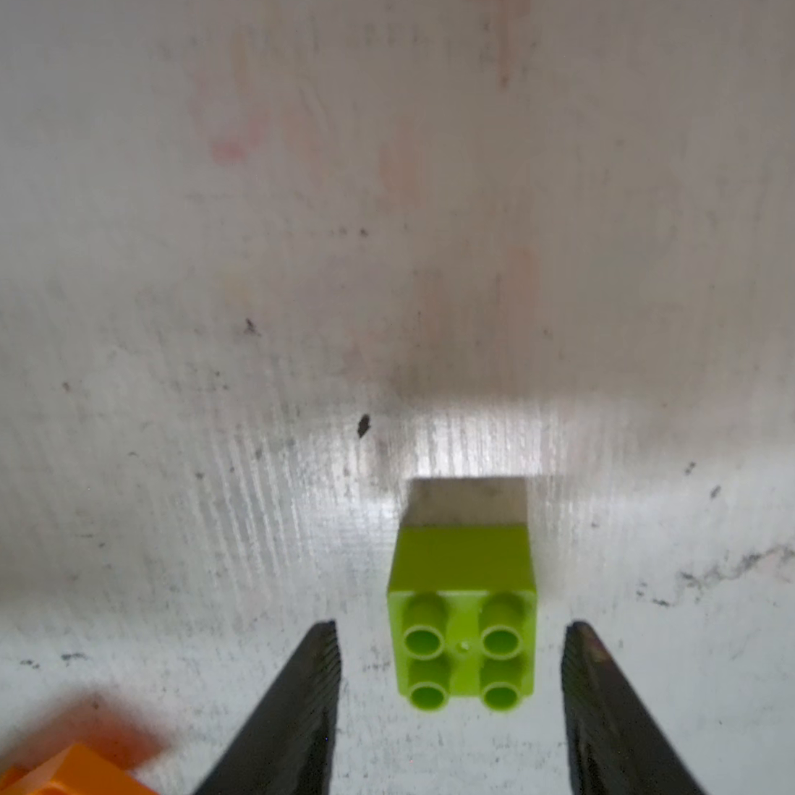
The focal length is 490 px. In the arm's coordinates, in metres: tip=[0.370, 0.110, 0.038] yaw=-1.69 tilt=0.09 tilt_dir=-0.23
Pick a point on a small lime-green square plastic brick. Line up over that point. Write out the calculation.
Small lime-green square plastic brick: pixel (464, 597)
Going straight down, the gripper lands at: (444, 627)
Error right in the image ≈ 0.004 m
Error up in the image ≈ 0.005 m
Image right, in the arm's axes = (cos(yaw), sin(yaw)) = (cos(-1.69), sin(-1.69)) = (-0.119, -0.993)
Image up, in the arm's axes = (-sin(yaw), cos(yaw)) = (0.993, -0.119)
Move = error right × image right + error up × image up = 0.004 × (-0.119, -0.993) + 0.005 × (0.993, -0.119) = (0.004, -0.005) m
New position = tip + move = (0.370, 0.110) + (0.004, -0.005) = (0.374, 0.105) m
Distance to move = √(0.004² + (-0.005)²) = 0.006 m
Lined up before the move (within 0.02 m)? 0.006 < 0.02, so yes
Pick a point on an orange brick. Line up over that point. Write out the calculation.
Orange brick: pixel (78, 788)
Going straight down, the gripper lands at: (444, 627)
Error right in the image ≈ -0.108 m
Error up in the image ≈ -0.075 m
Image right, in the arm's axes = (cos(yaw), sin(yaw)) = (cos(-1.69), sin(-1.69)) = (-0.119, -0.993)
Image up, in the arm's axes = (-sin(yaw), cos(yaw)) = (0.993, -0.119)
Move = error right × image right + error up × image up = -0.108 × (-0.119, -0.993) + (-0.075) × (0.993, -0.119) = (-0.062, 0.116) m
New position = tip + move = (0.370, 0.110) + (-0.062, 0.116) = (0.308, 0.226) m
Distance to move = √((-0.062)² + 0.116²) = 0.132 m
Lined up before the move (within 0.02 m)? 0.132 ≥ 0.02, so no
